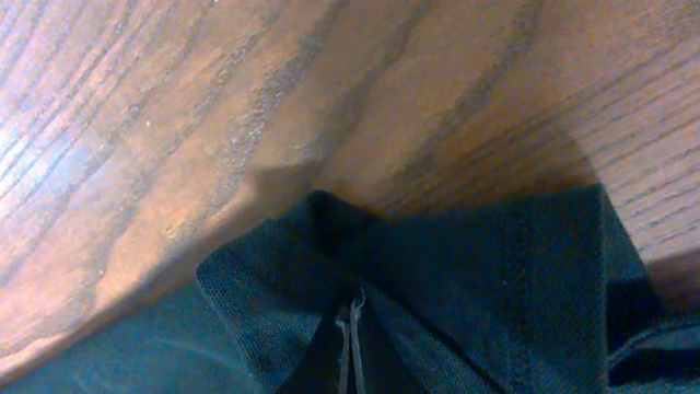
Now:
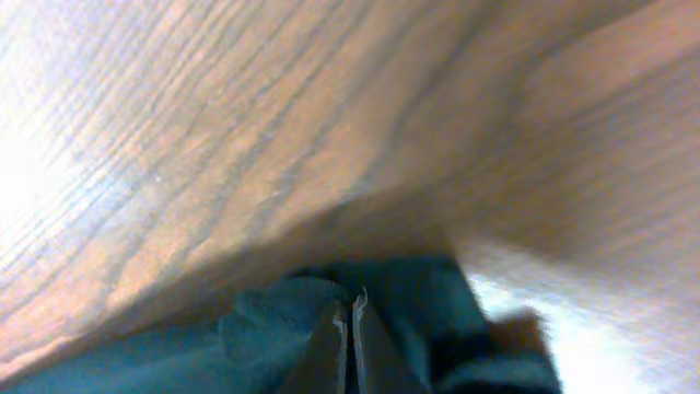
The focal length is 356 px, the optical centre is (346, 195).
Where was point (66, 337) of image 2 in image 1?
[46, 338]
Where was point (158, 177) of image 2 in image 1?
[147, 121]
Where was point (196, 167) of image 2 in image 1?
[204, 101]
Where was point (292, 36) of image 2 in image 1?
out of view
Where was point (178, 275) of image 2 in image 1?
[193, 251]
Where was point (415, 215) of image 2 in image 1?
[553, 139]
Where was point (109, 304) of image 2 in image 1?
[100, 296]
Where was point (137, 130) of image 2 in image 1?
[104, 55]
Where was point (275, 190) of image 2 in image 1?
[330, 123]
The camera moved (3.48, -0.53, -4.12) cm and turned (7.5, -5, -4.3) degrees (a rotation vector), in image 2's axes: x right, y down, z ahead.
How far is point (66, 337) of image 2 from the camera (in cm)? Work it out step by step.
In image 1: (46, 338)
Lens distortion: small
With the camera's turn undone = (46, 338) rotated by (-7.5, 5, 4.3) degrees = (70, 361)
Shift in y = 361 − 337 = 24 px
Pixels from centre = 361 − 195 = 166 px
Depth = (focal length × move down − pixels from centre × move ahead) / shift = (356 × (-0.53) − 166 × (-4.12)) / 24 = (-188.68 − (-683.92)) / 24 = 495.24 / 24 = 20.6 cm
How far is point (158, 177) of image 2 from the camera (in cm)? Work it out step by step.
In image 1: (147, 121)
Lens distortion: small
With the camera's turn undone = (147, 121) rotated by (-7.5, 5, 4.3) degrees = (193, 158)
Shift in x = 193 − 158 = 35 px
Pixels from centre = 193 − 346 = -153 px
Depth = (focal length × move right − pixels from centre × move ahead) / shift = (356 × 3.48 − (-153) × (-4.12)) / 35 = (1238.88 − 630.36) / 35 = 608.52 / 35 = 17.4 cm
